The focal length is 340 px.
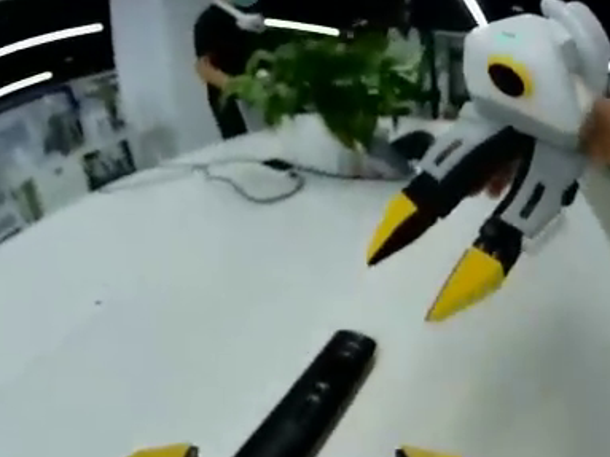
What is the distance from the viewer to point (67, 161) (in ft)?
6.698

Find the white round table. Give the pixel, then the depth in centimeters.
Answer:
[61,347], 27.5 centimeters

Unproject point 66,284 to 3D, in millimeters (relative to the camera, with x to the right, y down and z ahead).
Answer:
(-346, 67, 396)

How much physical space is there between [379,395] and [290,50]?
2.089 feet

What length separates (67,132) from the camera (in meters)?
2.570

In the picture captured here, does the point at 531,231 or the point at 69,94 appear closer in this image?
the point at 531,231

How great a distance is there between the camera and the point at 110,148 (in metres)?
2.717

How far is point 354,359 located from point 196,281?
21.5 centimetres

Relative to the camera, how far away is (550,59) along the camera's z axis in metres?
0.120

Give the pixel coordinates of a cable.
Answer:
(252,175)

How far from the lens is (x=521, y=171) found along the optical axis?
0.169m

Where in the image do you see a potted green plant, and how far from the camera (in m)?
(332, 85), 0.558 m

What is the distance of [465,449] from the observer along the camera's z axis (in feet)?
0.546

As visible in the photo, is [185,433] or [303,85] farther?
[303,85]

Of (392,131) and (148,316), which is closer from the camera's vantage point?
(148,316)

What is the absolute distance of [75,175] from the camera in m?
2.099

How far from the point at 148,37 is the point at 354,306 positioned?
3.127 m

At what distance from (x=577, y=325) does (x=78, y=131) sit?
11.759ft

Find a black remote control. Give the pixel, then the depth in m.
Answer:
[303,413], 0.197 m

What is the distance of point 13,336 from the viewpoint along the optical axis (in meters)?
0.293

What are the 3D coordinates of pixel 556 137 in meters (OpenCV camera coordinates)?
(0.139, -0.057, 0.146)
